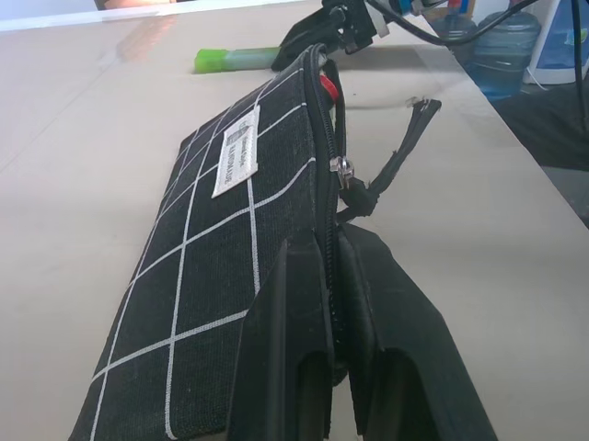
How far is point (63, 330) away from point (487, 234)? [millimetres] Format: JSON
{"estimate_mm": 230}
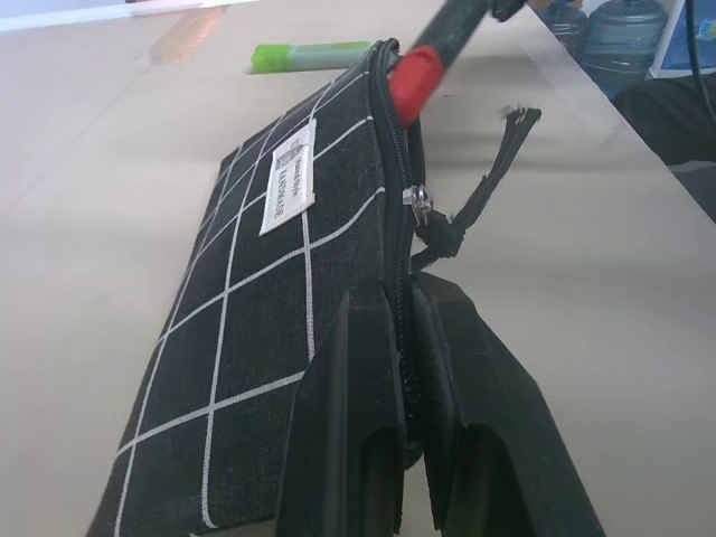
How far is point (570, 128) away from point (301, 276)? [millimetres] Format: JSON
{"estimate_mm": 235}
